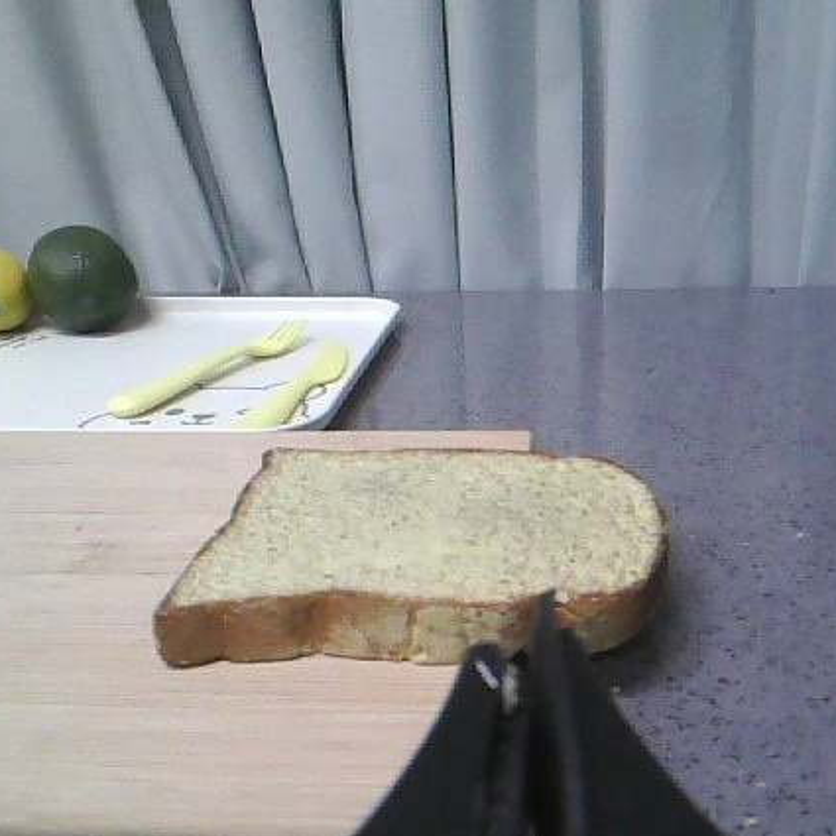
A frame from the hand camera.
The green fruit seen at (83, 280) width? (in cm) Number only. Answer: 6.4
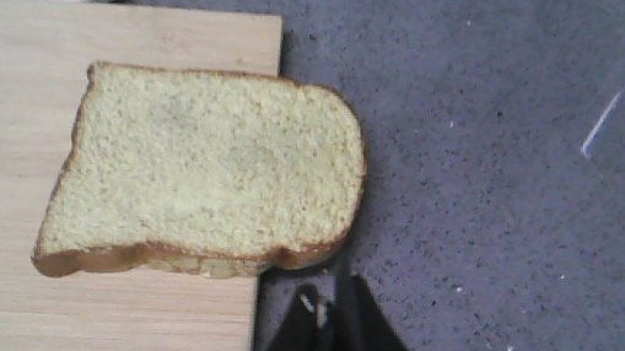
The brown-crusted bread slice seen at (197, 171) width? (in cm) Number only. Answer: 14.0
